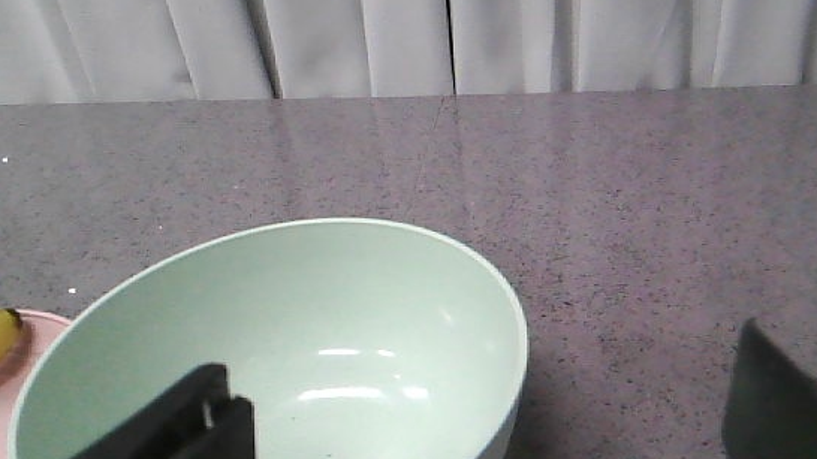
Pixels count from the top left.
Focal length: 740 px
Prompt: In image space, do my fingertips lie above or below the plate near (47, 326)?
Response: Below.

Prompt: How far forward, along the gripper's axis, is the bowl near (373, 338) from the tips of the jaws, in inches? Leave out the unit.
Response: 10

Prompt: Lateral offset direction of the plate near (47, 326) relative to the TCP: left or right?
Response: left

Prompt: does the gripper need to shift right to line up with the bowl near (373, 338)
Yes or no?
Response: No.

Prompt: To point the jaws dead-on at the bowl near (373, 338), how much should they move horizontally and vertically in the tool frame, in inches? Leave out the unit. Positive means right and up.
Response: (-2, -5)

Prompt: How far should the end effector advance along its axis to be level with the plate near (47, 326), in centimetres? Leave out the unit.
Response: 29

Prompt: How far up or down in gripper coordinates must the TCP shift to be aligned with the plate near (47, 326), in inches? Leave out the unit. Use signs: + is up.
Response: -6

